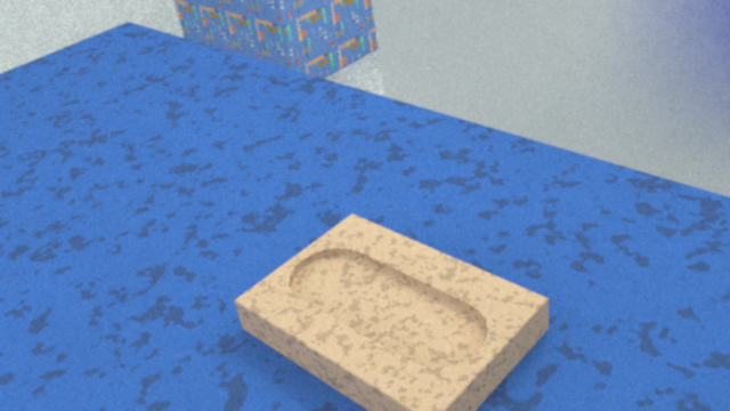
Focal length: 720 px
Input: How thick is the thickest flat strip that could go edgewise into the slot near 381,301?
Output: 3.7 centimetres
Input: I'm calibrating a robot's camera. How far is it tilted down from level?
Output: 34°
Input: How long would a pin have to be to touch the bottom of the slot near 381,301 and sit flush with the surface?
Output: 0.4 centimetres
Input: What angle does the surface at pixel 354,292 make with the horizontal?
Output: 0°
